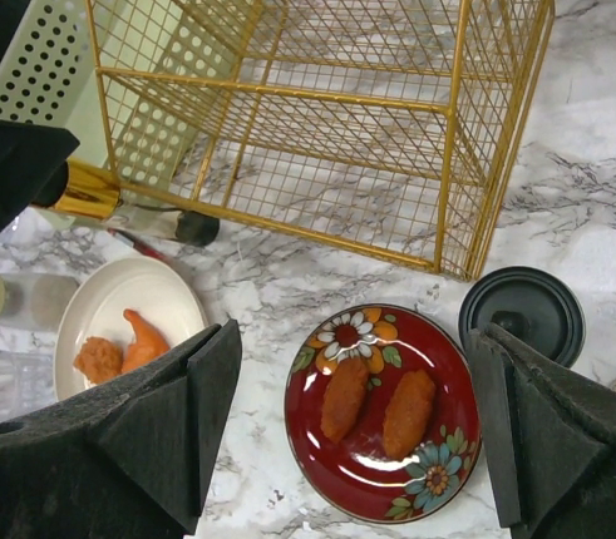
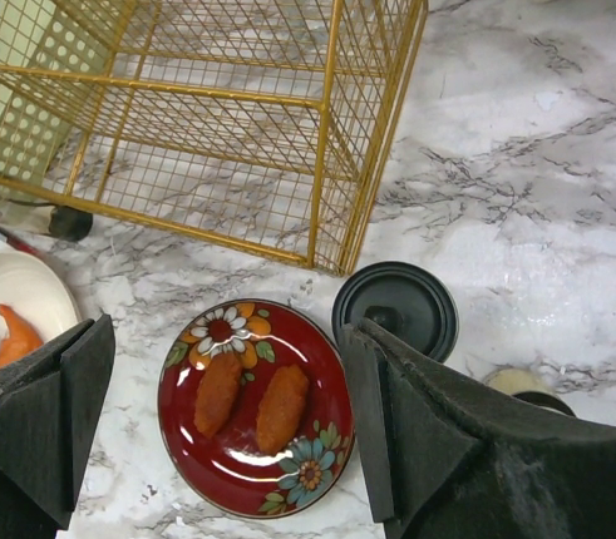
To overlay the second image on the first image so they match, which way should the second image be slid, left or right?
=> right
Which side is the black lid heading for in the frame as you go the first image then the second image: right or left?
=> left
